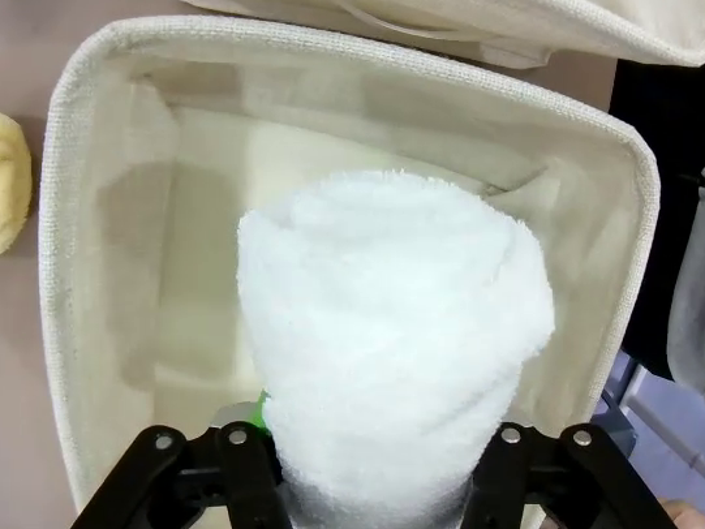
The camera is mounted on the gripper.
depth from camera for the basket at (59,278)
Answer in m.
0.13 metres
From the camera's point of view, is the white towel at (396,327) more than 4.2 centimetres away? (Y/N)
Y
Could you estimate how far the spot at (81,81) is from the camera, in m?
0.12 metres
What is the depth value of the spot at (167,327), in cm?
26 centimetres
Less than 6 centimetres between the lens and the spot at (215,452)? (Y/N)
N
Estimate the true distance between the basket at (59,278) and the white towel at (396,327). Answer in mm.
115 millimetres
